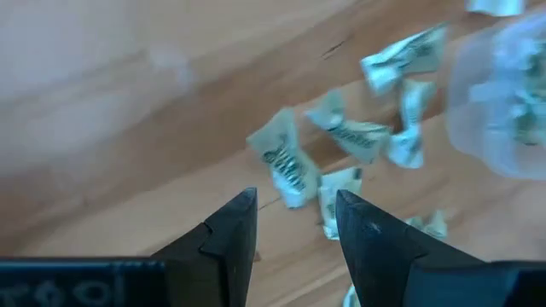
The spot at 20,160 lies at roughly 13.3 centimeters from the camera.
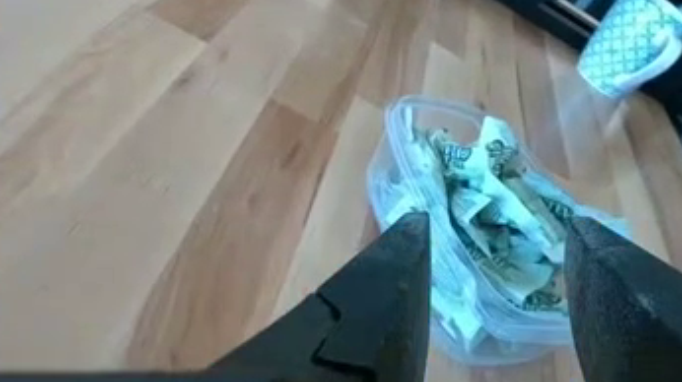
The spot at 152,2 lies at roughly 37.9 centimeters from the camera.
